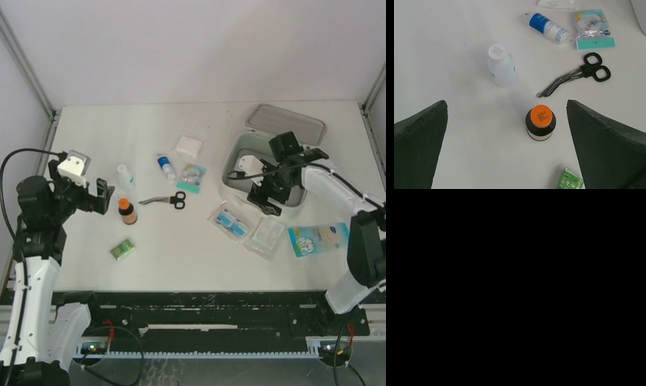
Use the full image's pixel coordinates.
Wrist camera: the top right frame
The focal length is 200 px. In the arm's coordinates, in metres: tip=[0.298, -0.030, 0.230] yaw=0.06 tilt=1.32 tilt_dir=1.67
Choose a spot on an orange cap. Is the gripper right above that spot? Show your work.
Orange cap: at (541, 115)
Spot straight below the gripper: (524, 144)
Gap right in the picture ≈ 0.028 m
Gap up in the picture ≈ 0.024 m
Picture right, in the arm's axes = (cos(yaw), sin(yaw)) = (cos(0.06), sin(0.06)) = (0.998, 0.060)
Picture up, in the arm's axes = (-sin(yaw), cos(yaw)) = (-0.060, 0.998)
Move = gap right × picture right + gap up × picture up = 0.028 × (0.998, 0.060) + 0.024 × (-0.060, 0.998) = (0.027, 0.026) m
New position = tip + move = (0.298, -0.030) + (0.027, 0.026) = (0.325, -0.004) m
Length of the move = √(0.027² + 0.026²) = 0.037 m
Lined up (within 0.02 m)? 0.037 ≥ 0.02, so no
